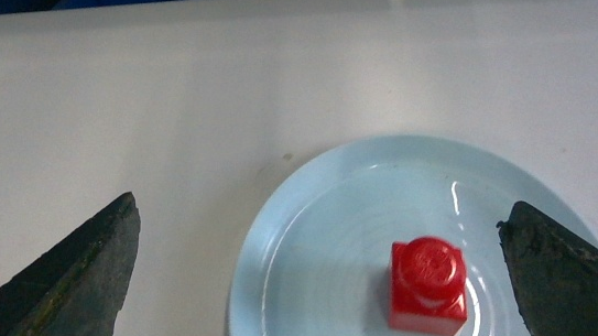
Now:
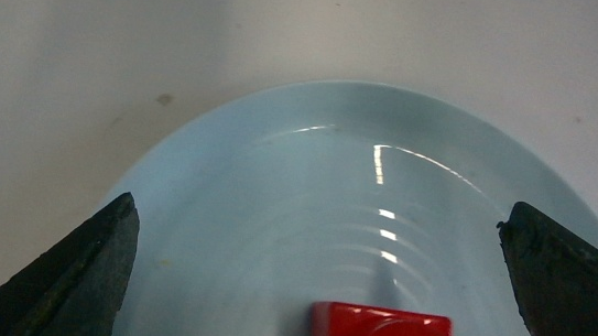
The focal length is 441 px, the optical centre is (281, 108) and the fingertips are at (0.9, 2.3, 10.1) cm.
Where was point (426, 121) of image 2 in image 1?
[452, 155]
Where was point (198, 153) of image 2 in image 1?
[311, 184]
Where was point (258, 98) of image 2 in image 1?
[341, 150]
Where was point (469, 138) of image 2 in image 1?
[482, 164]
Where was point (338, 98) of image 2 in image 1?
[392, 145]
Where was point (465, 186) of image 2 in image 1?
[483, 196]
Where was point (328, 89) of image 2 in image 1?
[385, 140]
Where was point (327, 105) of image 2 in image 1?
[386, 150]
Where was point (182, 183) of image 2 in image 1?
[302, 202]
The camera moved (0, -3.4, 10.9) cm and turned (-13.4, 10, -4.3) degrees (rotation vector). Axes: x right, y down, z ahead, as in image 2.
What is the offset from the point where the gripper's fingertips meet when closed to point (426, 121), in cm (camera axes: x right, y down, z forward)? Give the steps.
Same point in image 1: (452, 155)
Lens distortion: small
Without the rotation = (452, 155) rotated by (13.4, -10, 4.3) degrees = (368, 61)
Parallax in y = 61 - 121 = -60 px
Pixels from centre = 61 - 108 = -47 px
Depth = (focal length * move down - pixels from centre * move ahead) / parallax = (441 * (-3.4) - (-47) * 10.9) / (-60) = (-1499.4 - (-512.3)) / (-60) = -987.1 / (-60) = 16.5 cm
Right of the camera = (x - centre x) * depth / focal length = (426 - 281) * 16.5 / 441 = 5.4 cm
Down from the camera = (y - centre y) * depth / focal length = (121 - 108) * 16.5 / 441 = 0.5 cm
From the fingertips = (right, down, depth) - fingertips = (5.4, 0.5, 16.5) - (0.9, 2.3, 10.1) = (4.5, -1.8, 6.4) cm
Would the fingertips close on that exact spot? no
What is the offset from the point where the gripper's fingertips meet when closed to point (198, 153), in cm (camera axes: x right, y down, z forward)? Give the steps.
Same point in image 1: (311, 184)
Lens distortion: small
Without the rotation = (311, 184) rotated by (13.4, -10, 4.3) degrees = (232, 79)
Parallax in y = 79 - 153 = -74 px
Pixels from centre = 79 - 108 = -29 px
Depth = (focal length * move down - pixels from centre * move ahead) / parallax = (441 * (-3.4) - (-29) * 10.9) / (-74) = (-1499.4 - (-316.1)) / (-74) = -1183.3 / (-74) = 16.0 cm
Right of the camera = (x - centre x) * depth / focal length = (198 - 281) * 16.0 / 441 = -3.0 cm
Down from the camera = (y - centre y) * depth / focal length = (153 - 108) * 16.0 / 441 = 1.6 cm
From the fingertips = (right, down, depth) - fingertips = (-3.0, 1.6, 16.0) - (0.9, 2.3, 10.1) = (-3.9, -0.7, 5.9) cm
Would the fingertips close on that exact spot? no
